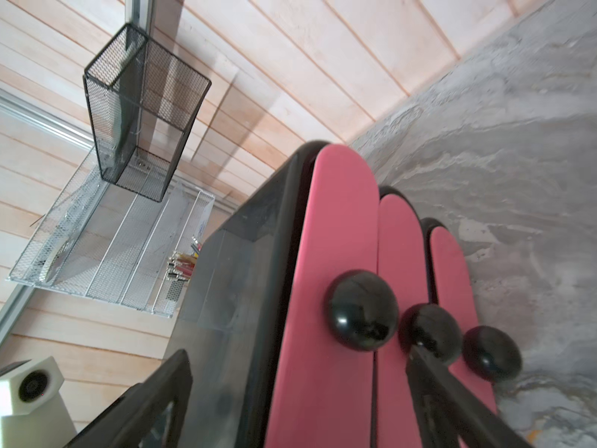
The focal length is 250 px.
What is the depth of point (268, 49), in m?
0.414
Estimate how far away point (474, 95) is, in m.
0.286
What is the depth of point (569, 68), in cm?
21.5
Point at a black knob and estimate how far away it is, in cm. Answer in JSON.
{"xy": [362, 305], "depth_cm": 9.9}
